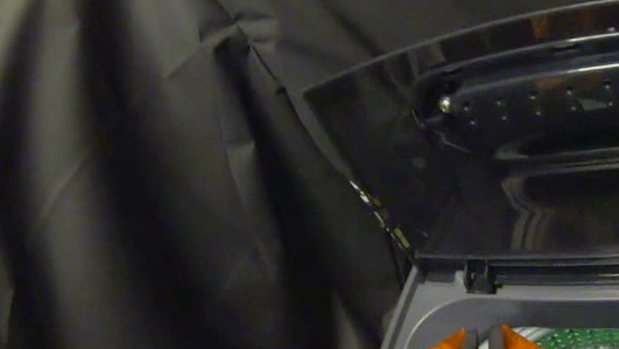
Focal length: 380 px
depth from camera for the spot at (303,86)
Report lengths in mm. Digits only. Answer: 724
How much deeper does the spot at (213,245) sit in the image than the spot at (472,49) (mm)? Digits only. Answer: 532
How far is the spot at (303,86) located from the spot at (213,245) (mm)? Digits only. Answer: 385
Is the spot at (287,195) or is the spot at (519,7) the farther one from the camera? Answer: spot at (287,195)
